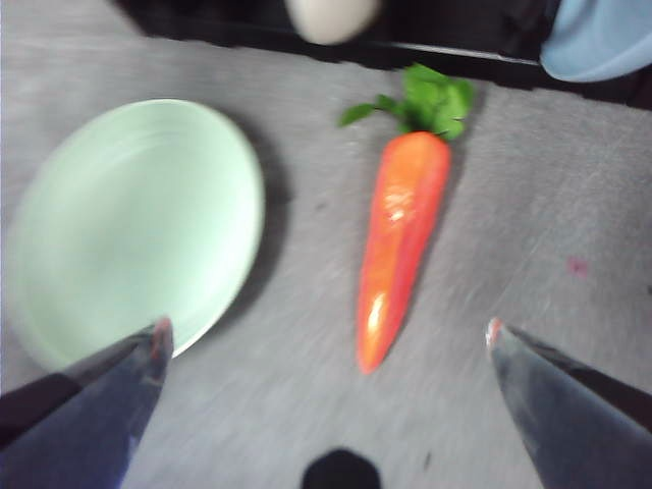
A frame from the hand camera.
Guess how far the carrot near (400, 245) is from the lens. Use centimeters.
About 25.9cm.
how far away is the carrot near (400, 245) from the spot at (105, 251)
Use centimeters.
About 22.7cm.
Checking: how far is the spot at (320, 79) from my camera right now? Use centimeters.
About 33.9cm from the camera.
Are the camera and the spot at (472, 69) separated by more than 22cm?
yes
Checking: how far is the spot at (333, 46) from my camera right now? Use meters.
0.326m or so.
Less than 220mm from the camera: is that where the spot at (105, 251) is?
no
